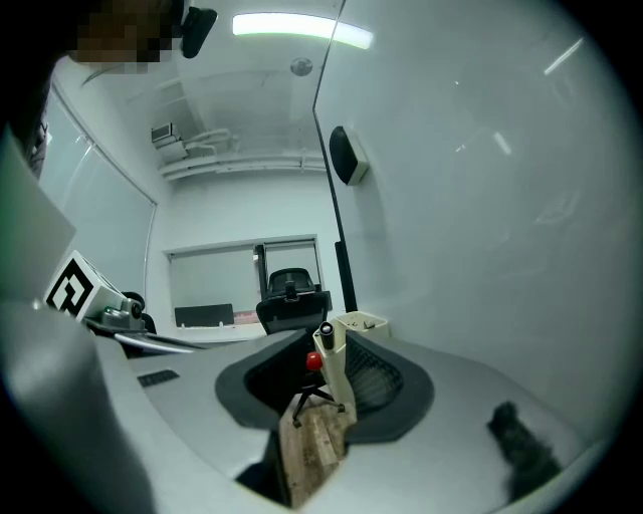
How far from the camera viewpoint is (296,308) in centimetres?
107.1

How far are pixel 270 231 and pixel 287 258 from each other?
45.2 cm

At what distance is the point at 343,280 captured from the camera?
1.157 ft

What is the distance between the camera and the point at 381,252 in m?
0.21

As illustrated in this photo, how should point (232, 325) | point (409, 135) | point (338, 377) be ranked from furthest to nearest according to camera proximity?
point (232, 325), point (338, 377), point (409, 135)

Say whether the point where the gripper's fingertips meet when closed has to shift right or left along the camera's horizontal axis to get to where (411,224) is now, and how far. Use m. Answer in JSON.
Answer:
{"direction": "right", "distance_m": 0.104}

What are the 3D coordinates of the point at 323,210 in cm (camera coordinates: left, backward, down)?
(2.1, -221.9, -70.3)

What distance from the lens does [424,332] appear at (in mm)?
144

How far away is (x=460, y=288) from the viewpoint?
0.342ft

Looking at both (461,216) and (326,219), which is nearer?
(461,216)

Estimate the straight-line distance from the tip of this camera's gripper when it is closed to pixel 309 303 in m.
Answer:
1.04

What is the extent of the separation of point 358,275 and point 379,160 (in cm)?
20.6

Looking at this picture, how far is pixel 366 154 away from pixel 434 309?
0.24 meters

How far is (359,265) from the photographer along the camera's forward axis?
0.29 meters

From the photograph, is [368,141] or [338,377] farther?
[368,141]

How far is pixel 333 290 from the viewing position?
201.9 cm

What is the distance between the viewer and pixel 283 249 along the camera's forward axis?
2.16 metres

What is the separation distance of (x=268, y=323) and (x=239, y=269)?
122.0cm

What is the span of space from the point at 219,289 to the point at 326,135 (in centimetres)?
217.6

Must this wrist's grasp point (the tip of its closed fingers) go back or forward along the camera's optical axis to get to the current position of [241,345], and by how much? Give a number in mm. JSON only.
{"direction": "back", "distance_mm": 35}

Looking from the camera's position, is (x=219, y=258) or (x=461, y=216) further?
(x=219, y=258)

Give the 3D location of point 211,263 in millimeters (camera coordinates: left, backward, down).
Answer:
(1571, -1833, 89)

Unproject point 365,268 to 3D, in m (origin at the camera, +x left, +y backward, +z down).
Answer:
(-0.073, -0.267, 0.021)

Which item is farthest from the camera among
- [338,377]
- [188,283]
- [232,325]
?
[188,283]

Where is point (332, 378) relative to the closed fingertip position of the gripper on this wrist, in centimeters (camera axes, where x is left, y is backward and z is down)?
(-1.7, -6.7, 11.3)

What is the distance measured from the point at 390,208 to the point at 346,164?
10.8cm

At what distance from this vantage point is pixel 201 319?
56.90 inches
